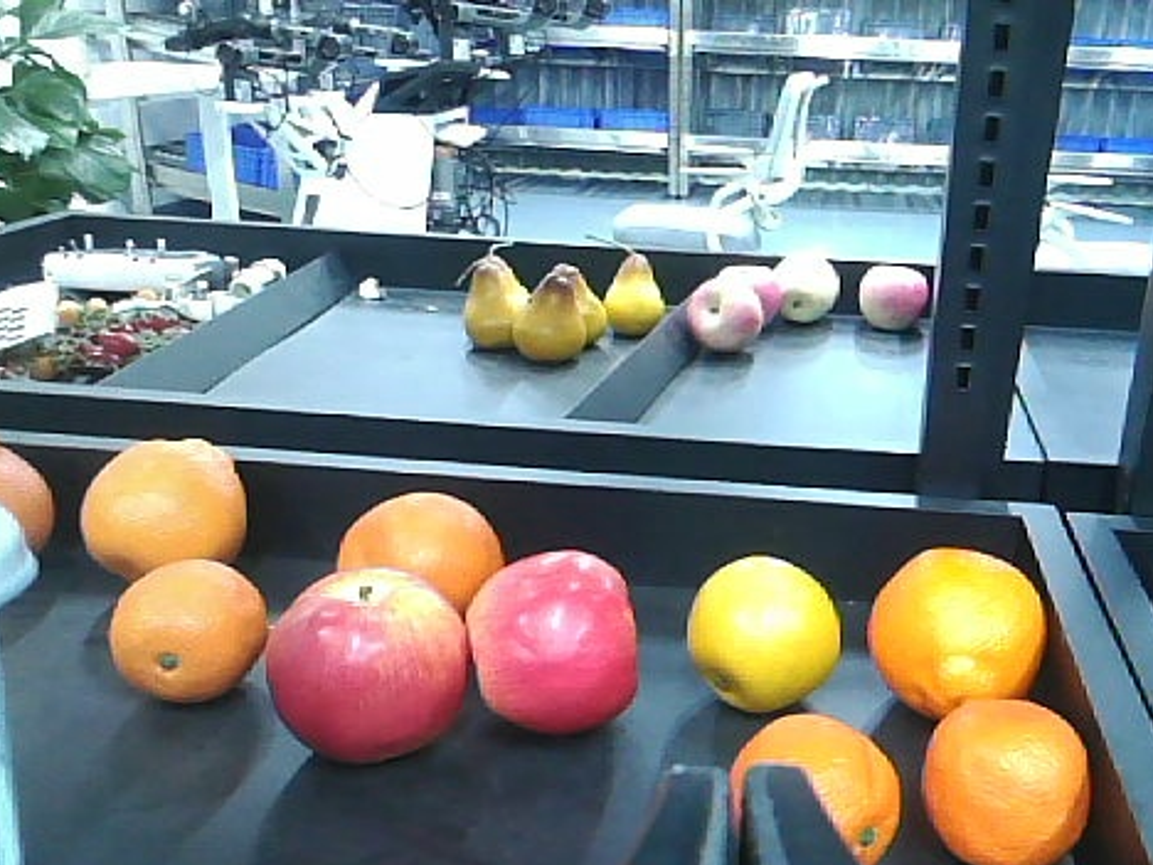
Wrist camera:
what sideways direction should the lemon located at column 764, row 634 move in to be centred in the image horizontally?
Left.
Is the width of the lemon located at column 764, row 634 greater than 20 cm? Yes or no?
No.
